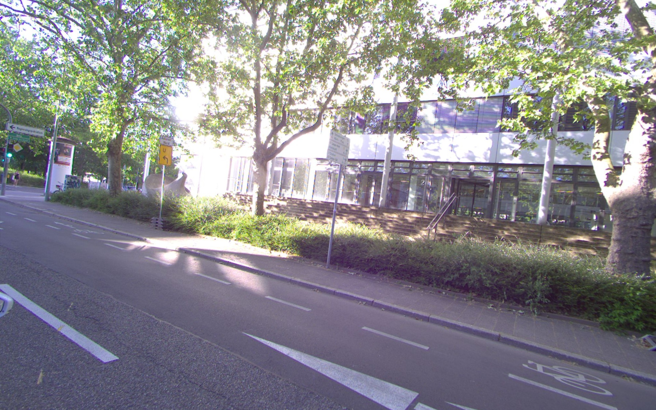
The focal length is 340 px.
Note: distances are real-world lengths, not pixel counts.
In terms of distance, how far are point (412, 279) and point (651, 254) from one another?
4652 millimetres

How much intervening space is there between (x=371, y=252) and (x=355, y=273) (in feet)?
2.25

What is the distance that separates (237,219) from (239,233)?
1079 millimetres

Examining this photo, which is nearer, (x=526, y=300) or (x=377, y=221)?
(x=526, y=300)

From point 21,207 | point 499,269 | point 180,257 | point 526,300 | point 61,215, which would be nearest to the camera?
point 526,300

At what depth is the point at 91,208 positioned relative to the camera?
55.3 feet

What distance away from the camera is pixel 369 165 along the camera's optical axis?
2864 centimetres

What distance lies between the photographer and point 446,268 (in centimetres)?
793

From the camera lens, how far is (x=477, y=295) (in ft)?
24.6

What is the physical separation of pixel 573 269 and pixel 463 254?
2.27 metres

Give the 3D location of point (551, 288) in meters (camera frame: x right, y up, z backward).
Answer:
(4.47, -1.44, -6.78)

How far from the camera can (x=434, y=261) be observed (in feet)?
27.8

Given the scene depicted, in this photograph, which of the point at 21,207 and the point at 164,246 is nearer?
the point at 164,246

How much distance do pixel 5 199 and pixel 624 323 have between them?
2784cm

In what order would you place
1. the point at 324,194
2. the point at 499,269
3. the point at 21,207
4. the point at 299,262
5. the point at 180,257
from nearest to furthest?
the point at 499,269 < the point at 180,257 < the point at 299,262 < the point at 21,207 < the point at 324,194

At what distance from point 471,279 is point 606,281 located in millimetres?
2379

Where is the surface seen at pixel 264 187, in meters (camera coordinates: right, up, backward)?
(-2.30, 0.90, -11.94)

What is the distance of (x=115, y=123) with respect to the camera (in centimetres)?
1489

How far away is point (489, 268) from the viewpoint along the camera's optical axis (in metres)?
7.59

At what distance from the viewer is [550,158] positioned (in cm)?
1448

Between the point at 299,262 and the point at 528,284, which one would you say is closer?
the point at 528,284

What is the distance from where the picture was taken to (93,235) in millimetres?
10523

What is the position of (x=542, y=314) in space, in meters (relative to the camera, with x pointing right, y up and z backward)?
(4.26, -1.93, -6.74)
